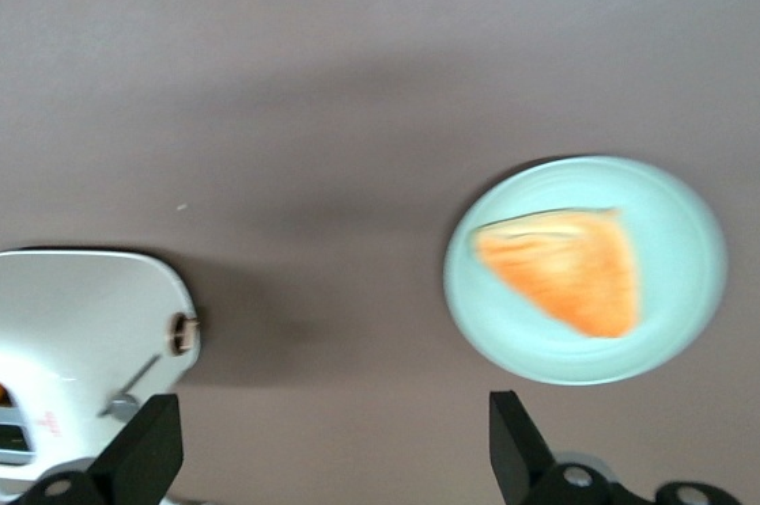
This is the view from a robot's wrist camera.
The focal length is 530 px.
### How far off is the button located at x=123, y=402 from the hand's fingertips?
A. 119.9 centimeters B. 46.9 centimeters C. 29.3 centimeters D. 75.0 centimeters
C

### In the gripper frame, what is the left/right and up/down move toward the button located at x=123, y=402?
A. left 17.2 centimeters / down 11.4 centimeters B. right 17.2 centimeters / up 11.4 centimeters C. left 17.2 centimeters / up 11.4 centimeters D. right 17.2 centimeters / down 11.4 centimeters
A

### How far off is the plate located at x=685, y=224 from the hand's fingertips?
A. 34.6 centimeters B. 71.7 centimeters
A

